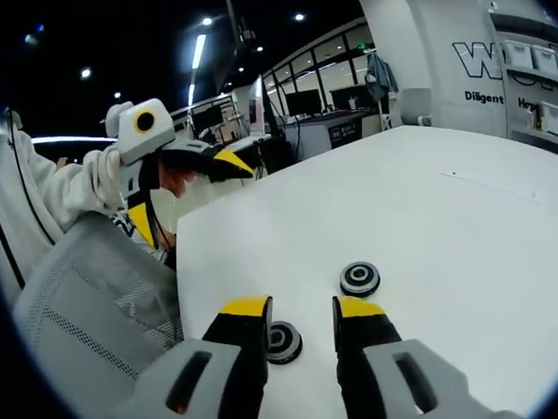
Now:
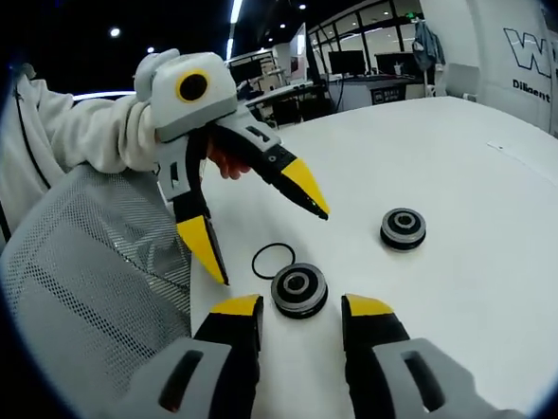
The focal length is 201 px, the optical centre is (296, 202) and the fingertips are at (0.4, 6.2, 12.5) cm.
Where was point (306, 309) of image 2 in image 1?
[285, 357]
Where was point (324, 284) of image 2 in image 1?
[298, 336]
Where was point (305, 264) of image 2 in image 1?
[281, 322]
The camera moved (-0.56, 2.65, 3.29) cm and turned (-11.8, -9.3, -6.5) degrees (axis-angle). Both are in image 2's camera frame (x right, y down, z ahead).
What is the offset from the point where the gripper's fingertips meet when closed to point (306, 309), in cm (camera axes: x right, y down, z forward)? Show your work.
Match in image 1: (285, 357)
Lens distortion: too large to triangulate
Depth by eye ≈ 12.4 cm
Right of the camera ≈ 0.7 cm
Down from the camera ≈ 7.4 cm
Offset = (right, down, depth) − fingertips = (0.7, 7.4, 12.4) − (0.4, 6.2, 12.5) = (0.3, 1.2, -0.1) cm
Would the fingertips close on that exact spot? maybe
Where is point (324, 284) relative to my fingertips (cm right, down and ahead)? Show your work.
Match in image 1: (298, 336)
Lens distortion: too large to triangulate
Depth by eye ≈ 13.4 cm
Right of the camera ≈ 2.0 cm
Down from the camera ≈ 5.9 cm
Offset = (right, down, depth) − fingertips = (2.0, 5.9, 13.4) − (0.4, 6.2, 12.5) = (1.6, -0.3, 0.9) cm
Would the fingertips close on that exact spot? maybe
